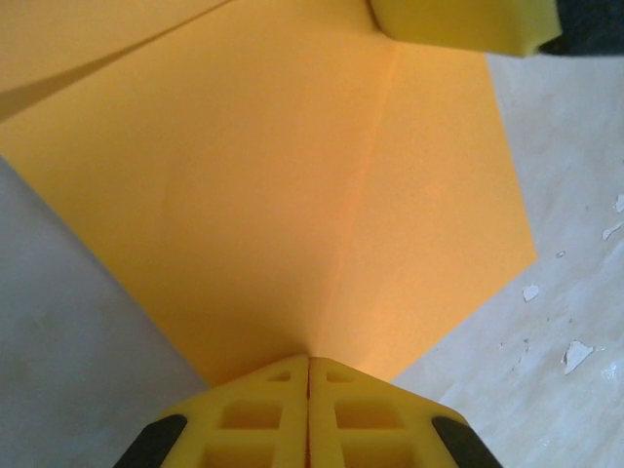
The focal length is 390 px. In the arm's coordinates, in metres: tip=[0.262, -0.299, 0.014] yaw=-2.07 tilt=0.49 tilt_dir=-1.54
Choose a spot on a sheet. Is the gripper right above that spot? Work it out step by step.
Sheet: at (292, 196)
Going straight down, the gripper lands at: (307, 375)
Gap right in the picture ≈ -0.005 m
Gap up in the picture ≈ 0.044 m
Picture right, in the arm's axes = (cos(yaw), sin(yaw)) = (cos(-2.07), sin(-2.07)) = (-0.479, -0.878)
Picture up, in the arm's axes = (-sin(yaw), cos(yaw)) = (0.878, -0.479)
Move = gap right × picture right + gap up × picture up = -0.005 × (-0.479, -0.878) + 0.044 × (0.878, -0.479) = (0.041, -0.017) m
Target = tip + move = (0.262, -0.299) + (0.041, -0.017) = (0.303, -0.316) m
Distance to move = √(0.041² + (-0.017)²) = 0.044 m
Lined up (within 0.02 m)? 0.044 ≥ 0.02, so no
